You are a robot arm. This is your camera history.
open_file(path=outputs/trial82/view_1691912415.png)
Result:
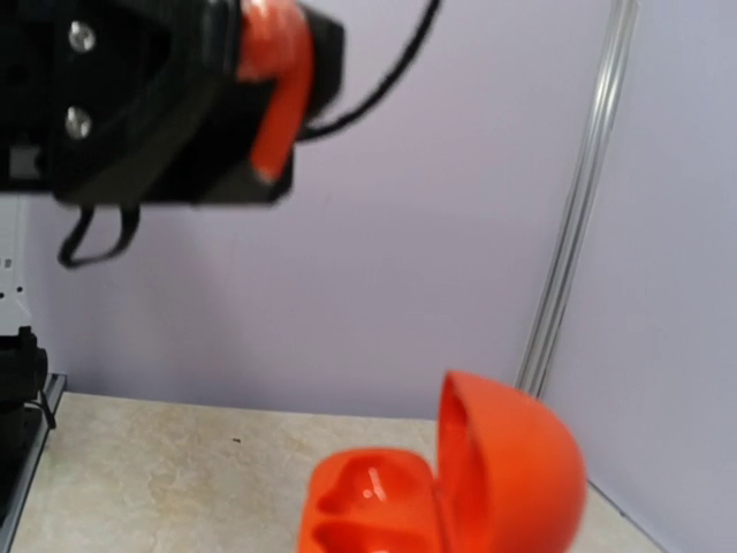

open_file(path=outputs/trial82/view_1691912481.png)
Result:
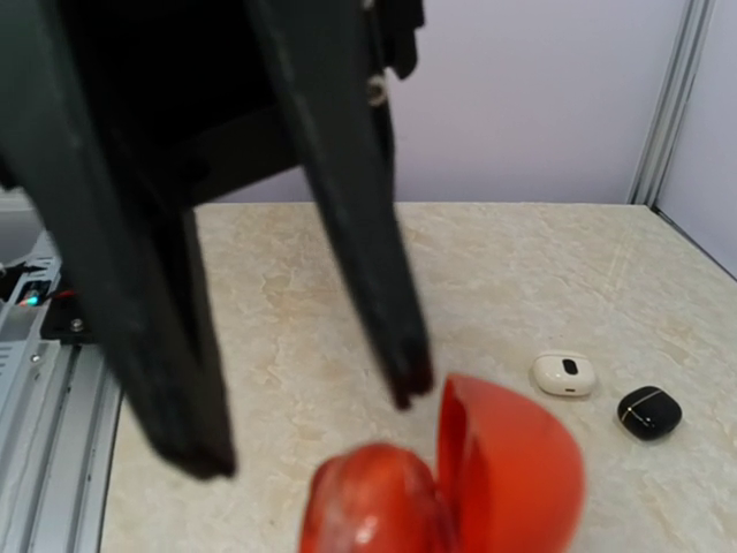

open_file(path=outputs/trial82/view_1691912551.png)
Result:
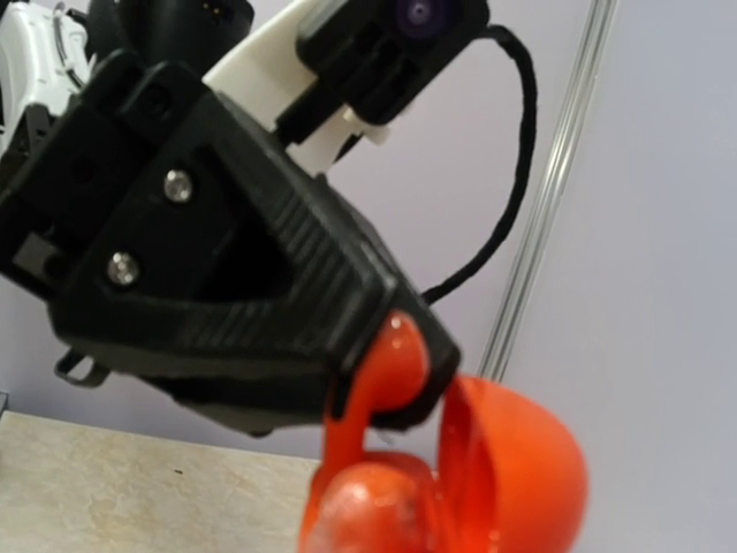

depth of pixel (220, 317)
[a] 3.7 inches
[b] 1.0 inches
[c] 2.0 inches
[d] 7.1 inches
[a] 3.7 inches
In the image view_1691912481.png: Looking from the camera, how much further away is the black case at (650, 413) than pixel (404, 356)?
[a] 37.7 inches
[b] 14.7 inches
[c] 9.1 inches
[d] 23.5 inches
[b] 14.7 inches
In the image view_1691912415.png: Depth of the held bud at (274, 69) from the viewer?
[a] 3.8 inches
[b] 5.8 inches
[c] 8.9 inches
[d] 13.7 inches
[a] 3.8 inches
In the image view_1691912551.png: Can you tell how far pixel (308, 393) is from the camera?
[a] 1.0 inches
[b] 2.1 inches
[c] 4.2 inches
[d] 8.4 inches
[c] 4.2 inches
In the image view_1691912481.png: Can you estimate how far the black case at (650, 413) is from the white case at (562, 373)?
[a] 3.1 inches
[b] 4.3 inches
[a] 3.1 inches
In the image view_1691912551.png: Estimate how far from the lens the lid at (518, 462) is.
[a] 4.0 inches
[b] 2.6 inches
[b] 2.6 inches
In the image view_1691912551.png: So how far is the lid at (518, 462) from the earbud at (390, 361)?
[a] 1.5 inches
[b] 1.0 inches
[b] 1.0 inches
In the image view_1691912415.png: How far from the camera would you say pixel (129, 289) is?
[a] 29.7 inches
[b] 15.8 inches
[a] 29.7 inches
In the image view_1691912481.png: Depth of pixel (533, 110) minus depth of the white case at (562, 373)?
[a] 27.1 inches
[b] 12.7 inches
[b] 12.7 inches
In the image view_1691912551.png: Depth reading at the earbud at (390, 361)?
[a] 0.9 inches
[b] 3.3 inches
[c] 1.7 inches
[b] 3.3 inches
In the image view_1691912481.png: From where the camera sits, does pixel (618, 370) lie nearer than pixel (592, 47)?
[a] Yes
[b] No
[a] Yes
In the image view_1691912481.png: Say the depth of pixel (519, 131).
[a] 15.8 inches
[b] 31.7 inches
[b] 31.7 inches
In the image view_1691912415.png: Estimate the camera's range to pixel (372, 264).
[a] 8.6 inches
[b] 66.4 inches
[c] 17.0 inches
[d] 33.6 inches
[d] 33.6 inches
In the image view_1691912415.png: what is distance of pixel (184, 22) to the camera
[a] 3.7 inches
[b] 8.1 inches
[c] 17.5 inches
[a] 3.7 inches
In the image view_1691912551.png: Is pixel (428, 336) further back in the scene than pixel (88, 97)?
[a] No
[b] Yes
[a] No
